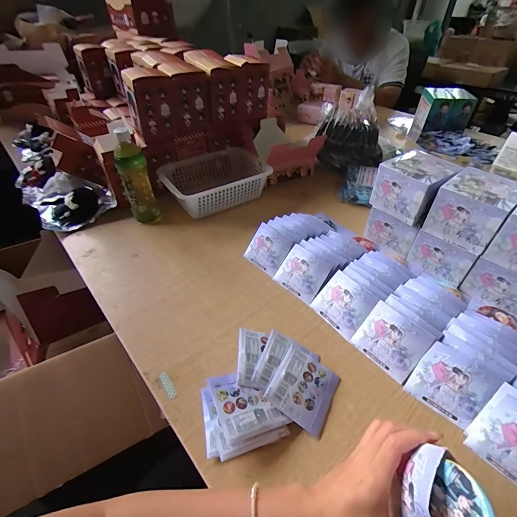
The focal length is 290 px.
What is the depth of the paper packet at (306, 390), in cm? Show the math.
Edges: (317, 355), (285, 415)
True size ≈ 9.7 cm
Apparent size = √((317 - 285)² + (415 - 355)²) = 68 px
Distance = focal length × true size / apparent size = 290 × 9.7 / 68 = 41.4 cm
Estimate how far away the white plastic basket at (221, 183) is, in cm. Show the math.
Edges: (173, 195), (271, 168)
True size ≈ 28.2 cm
Apparent size = √((271 - 173)² + (195 - 168)²) = 102 px
Distance = focal length × true size / apparent size = 290 × 28.2 / 102 = 80.2 cm
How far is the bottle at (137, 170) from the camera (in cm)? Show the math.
Edges: (120, 127), (147, 223)
True size ≈ 24.2 cm
Apparent size = √((147 - 120)² + (223 - 127)²) = 100 px
Distance = focal length × true size / apparent size = 290 × 24.2 / 100 = 70.2 cm
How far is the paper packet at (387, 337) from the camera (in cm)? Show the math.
Edges: (365, 319), (419, 360)
True size ≈ 10.7 cm
Apparent size = √((419 - 365)² + (360 - 319)²) = 68 px
Distance = focal length × true size / apparent size = 290 × 10.7 / 68 = 45.6 cm
